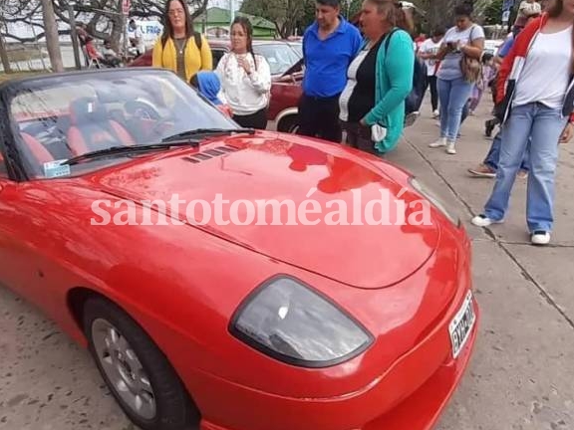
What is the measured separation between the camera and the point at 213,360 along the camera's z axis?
1492mm

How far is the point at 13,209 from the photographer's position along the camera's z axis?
216 centimetres

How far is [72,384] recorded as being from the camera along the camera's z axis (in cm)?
227

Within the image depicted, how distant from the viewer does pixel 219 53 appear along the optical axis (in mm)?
7306

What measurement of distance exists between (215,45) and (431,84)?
13.0ft

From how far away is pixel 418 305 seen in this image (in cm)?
168

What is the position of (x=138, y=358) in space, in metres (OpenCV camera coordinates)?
(-0.54, 0.52, 1.76)

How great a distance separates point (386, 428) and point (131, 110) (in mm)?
2037

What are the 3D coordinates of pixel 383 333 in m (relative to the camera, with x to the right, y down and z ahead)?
(0.30, 0.37, 1.53)

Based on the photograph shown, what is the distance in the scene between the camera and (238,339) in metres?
1.45

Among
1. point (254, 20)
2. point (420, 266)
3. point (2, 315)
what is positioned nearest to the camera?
point (420, 266)

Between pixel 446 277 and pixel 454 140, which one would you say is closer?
pixel 446 277

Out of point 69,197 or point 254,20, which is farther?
point 254,20

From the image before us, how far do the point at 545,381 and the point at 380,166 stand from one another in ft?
4.16

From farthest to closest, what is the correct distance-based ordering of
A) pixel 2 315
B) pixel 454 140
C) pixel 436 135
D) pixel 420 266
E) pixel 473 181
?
pixel 436 135 → pixel 454 140 → pixel 473 181 → pixel 2 315 → pixel 420 266

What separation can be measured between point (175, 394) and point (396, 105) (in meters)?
2.43

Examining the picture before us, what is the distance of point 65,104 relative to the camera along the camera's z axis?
2.55 m

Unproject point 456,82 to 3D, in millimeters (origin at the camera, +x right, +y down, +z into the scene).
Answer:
(2045, -1607, 5981)

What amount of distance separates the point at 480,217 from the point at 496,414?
2255mm

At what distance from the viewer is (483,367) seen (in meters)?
2.39

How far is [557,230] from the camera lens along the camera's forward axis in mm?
4018

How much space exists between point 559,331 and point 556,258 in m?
1.00

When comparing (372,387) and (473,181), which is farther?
(473,181)
